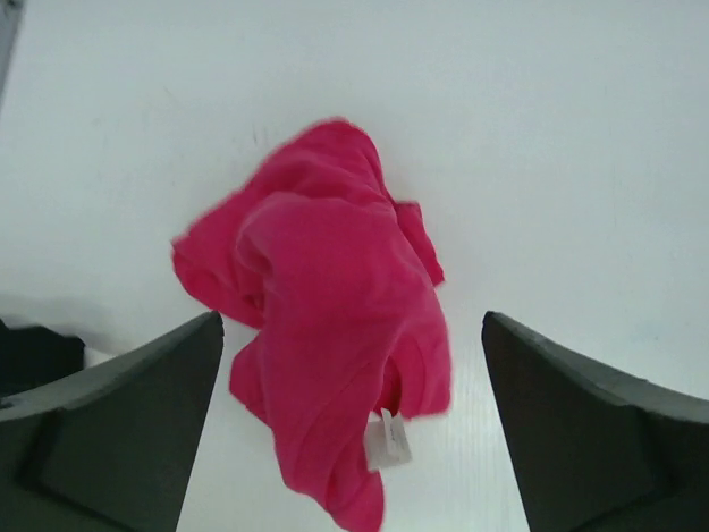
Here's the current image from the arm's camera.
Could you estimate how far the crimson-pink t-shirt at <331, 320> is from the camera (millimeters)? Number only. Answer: 233
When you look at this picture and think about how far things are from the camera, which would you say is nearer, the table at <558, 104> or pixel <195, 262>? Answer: pixel <195, 262>
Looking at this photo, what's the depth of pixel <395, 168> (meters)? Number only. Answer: 0.404
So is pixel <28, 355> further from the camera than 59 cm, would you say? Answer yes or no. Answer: No.
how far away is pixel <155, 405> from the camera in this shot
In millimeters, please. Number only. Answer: 98
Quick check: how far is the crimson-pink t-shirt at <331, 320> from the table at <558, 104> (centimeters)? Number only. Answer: 32.0
